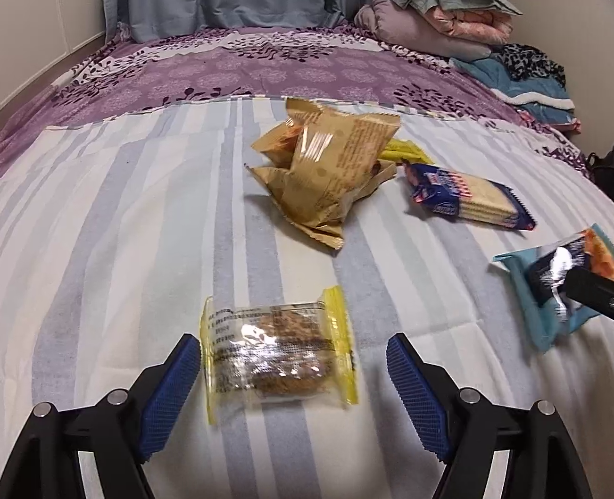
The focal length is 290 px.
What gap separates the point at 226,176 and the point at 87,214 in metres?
0.125

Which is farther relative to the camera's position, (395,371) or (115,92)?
(115,92)

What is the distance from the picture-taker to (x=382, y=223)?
0.201m

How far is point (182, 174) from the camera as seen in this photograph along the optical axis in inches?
8.92

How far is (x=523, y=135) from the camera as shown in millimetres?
599

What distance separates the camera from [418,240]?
0.632 feet

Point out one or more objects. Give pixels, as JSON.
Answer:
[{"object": "clear yellow-edged cake packet", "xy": [277, 355]}]

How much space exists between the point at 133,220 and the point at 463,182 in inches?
10.27

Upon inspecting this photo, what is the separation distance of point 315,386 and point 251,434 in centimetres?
3.7

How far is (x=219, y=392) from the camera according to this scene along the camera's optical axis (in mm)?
114

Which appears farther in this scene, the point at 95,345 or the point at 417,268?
the point at 417,268

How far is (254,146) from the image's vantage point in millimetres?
211

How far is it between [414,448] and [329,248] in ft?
0.415

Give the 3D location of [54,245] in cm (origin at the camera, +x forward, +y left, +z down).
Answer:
(16.5, 19.8, -0.6)

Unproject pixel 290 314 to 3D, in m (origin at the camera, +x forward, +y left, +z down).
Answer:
(0.134, 0.008, 0.030)

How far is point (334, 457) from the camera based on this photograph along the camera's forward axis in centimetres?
10.6

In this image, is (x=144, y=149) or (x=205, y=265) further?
(x=144, y=149)

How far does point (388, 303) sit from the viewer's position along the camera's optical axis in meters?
0.157
